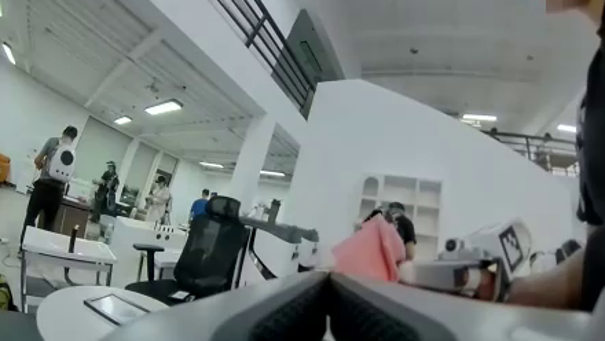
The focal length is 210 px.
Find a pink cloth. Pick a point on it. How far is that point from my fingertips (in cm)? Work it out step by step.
Where the fingertips would meet: pixel (338, 267), depth ≈ 11.0 cm
Pink cloth: pixel (374, 252), depth ≈ 19.3 cm
Ahead = object depth - fingertip depth = 19.3 - 11.0 = 8.3 cm
Right of the fingertips ≈ 4.2 cm
Down from the fingertips ≈ 2.6 cm
Straight-line distance = sqrt(ahead^2 + right^2 + down^2) = sqrt(8.3^2 + 4.2^2 + 2.6^2) = 9.7 cm
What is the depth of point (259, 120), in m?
2.66
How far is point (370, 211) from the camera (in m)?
2.50
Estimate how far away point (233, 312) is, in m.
0.06
